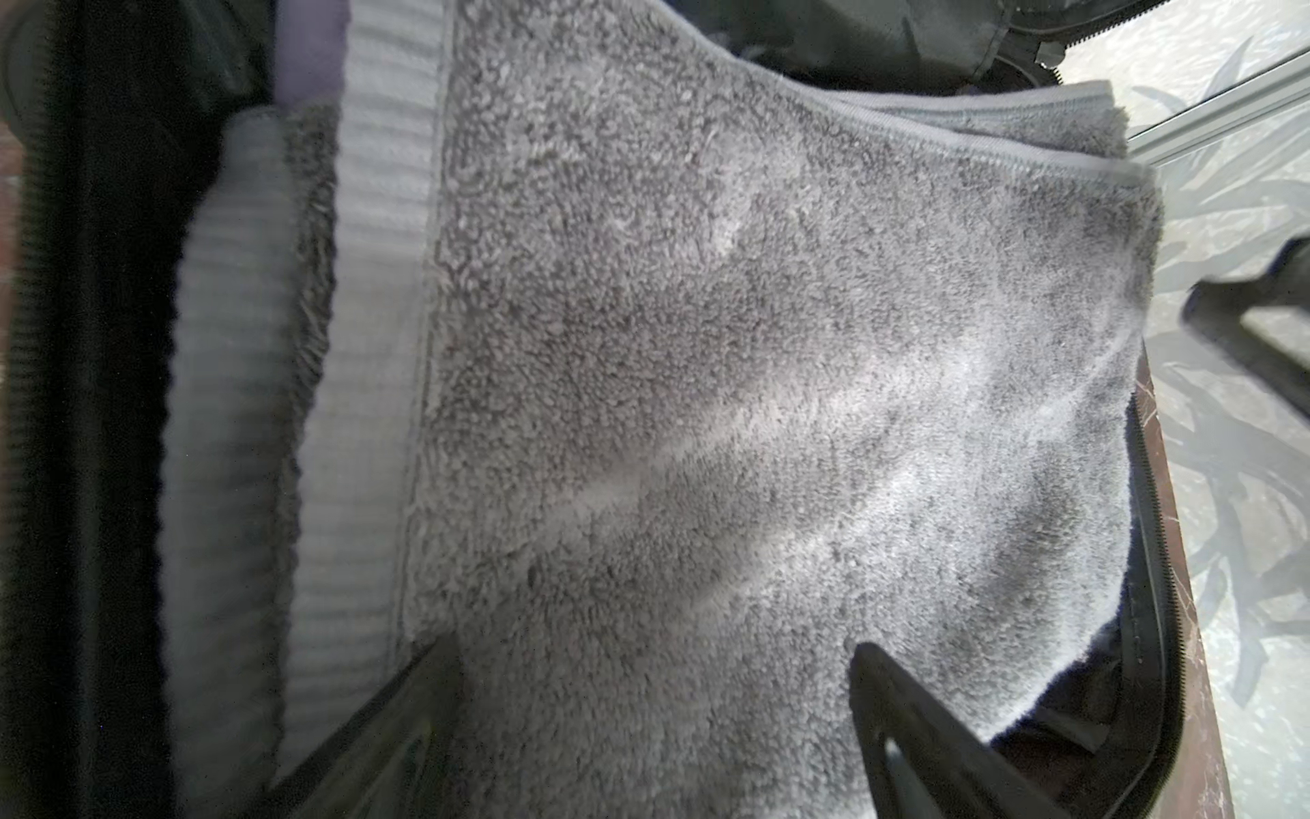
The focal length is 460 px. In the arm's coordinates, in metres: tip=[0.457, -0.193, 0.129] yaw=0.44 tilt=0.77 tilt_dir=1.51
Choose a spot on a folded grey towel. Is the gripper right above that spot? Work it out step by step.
Folded grey towel: pixel (708, 355)
Going straight down, the gripper lands at: (638, 665)
Error right in the image ~ 0.015 m
Error up in the image ~ 0.064 m
Image right, in the arm's axes = (cos(yaw), sin(yaw)) = (cos(0.44), sin(0.44)) = (0.905, 0.426)
Image up, in the arm's axes = (-sin(yaw), cos(yaw)) = (-0.426, 0.905)
Move = error right * image right + error up * image up = 0.015 * (0.905, 0.426) + 0.064 * (-0.426, 0.905) = (-0.014, 0.064) m
New position = tip + move = (0.457, -0.193) + (-0.014, 0.064) = (0.443, -0.129) m
Length of the move = sqrt((-0.014)**2 + 0.064**2) = 0.066 m
Lined up (within 0.02 m)? 0.066 >= 0.02, so no
